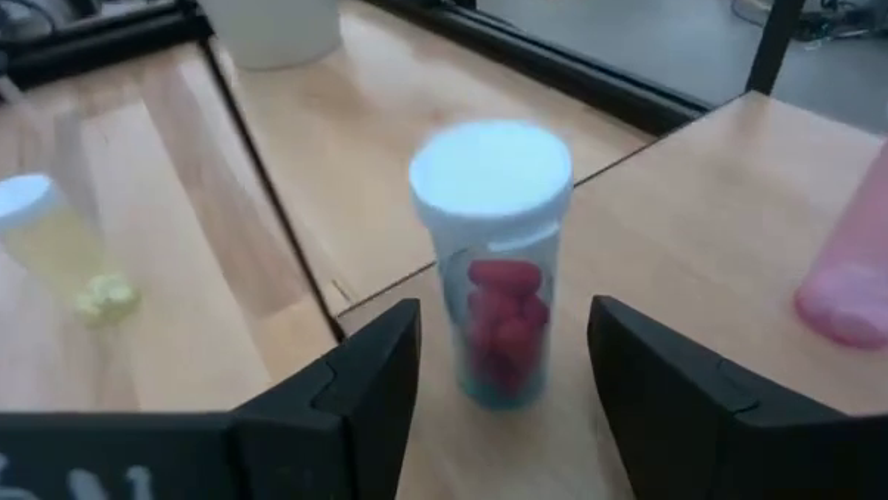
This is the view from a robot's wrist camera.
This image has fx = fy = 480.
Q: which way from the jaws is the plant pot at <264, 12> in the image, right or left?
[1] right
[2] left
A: [2] left
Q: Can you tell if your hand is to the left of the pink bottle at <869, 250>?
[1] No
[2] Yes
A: [2] Yes
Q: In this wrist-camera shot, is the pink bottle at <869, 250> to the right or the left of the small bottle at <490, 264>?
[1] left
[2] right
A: [2] right
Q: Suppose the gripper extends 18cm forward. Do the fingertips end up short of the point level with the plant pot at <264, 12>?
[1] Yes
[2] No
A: [1] Yes
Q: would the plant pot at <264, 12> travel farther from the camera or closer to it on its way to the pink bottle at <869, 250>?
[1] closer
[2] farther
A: [1] closer
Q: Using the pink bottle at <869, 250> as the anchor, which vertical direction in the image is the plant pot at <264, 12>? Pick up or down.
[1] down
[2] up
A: [2] up
